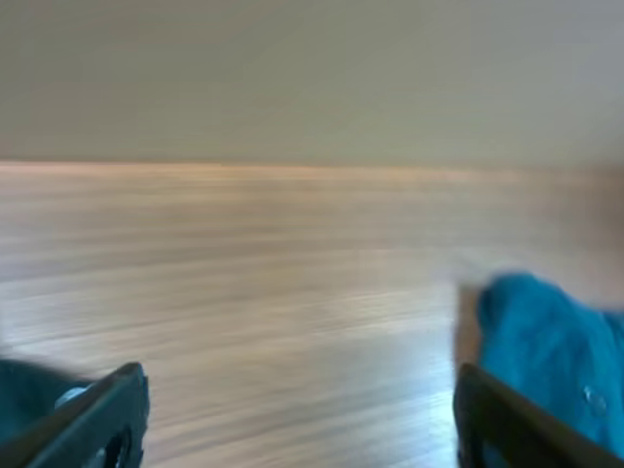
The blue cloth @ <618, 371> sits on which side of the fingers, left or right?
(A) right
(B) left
(A)
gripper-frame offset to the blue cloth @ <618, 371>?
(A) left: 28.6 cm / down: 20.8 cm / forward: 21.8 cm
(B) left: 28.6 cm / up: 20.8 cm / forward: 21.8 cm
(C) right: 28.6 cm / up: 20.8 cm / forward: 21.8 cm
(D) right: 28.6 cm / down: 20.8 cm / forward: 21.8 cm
(D)
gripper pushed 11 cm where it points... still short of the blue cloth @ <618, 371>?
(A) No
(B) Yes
(B)
